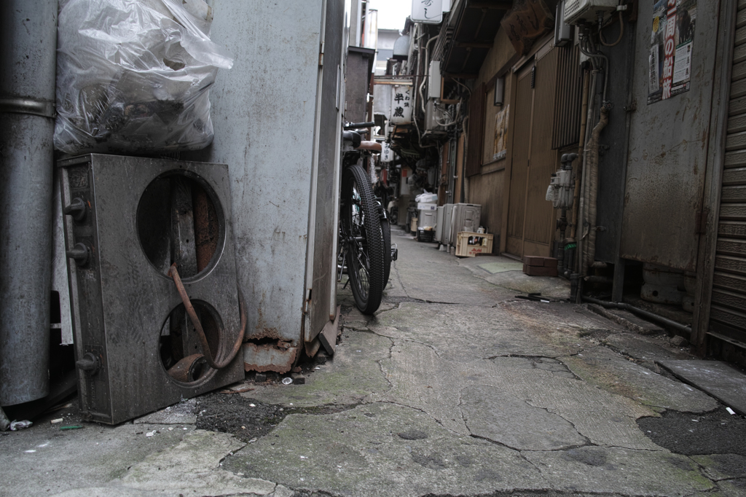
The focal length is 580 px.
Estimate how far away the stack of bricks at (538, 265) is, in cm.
435.2
